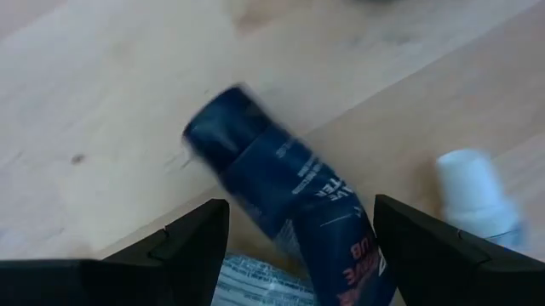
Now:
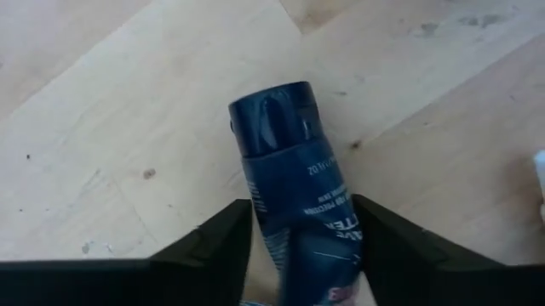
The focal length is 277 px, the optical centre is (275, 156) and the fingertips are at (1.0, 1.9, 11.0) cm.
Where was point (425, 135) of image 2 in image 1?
[354, 132]
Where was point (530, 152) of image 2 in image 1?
[436, 156]
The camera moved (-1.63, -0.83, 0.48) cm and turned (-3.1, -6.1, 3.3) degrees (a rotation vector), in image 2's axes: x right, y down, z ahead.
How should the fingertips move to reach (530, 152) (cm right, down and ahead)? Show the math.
Match in image 1: (436, 156)
Lens distortion: small
Corrected for the turn = (436, 156) rotated by (3.1, 6.1, -3.3) degrees = (478, 130)
Shift in x = 478 − 530 = -52 px
Pixels from centre = 478 − 275 = 203 px
Depth = (focal length × move right − pixels from centre × move ahead) ÷ shift = (277 × (-1.63) − 203 × 0.48) ÷ (-52) = (-451.51 − 97.44) ÷ (-52) = -548.95 ÷ (-52) = 10.6 cm
Right of the camera ≈ 9.9 cm
Down from the camera ≈ -0.1 cm
Offset = (right, down, depth) − fingertips = (9.9, -0.1, 10.6) − (1.0, 1.9, 11.0) = (8.9, -2.0, -0.4) cm
If I closed now, would that point be between the fingertips? no
